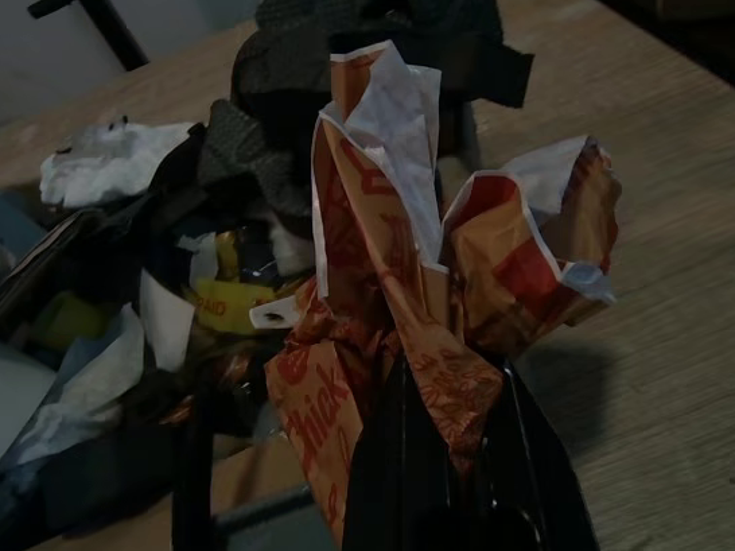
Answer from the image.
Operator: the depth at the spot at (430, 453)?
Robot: 7.2 cm.
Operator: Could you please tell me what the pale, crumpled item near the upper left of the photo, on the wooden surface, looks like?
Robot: A crumpled white tissue or paper
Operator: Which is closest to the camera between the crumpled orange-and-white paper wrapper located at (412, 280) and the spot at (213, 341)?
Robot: The crumpled orange-and-white paper wrapper located at (412, 280).
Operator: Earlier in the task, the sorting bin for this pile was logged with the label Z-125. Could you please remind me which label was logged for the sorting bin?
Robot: The sorting bin was logged with the label Z-125.
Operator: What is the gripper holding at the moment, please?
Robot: A crumpled paper food wrapper
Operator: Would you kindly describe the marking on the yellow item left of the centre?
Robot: It has red lettering on it that appears to end in "AID".
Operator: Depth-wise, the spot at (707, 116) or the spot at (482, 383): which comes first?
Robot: The spot at (482, 383).
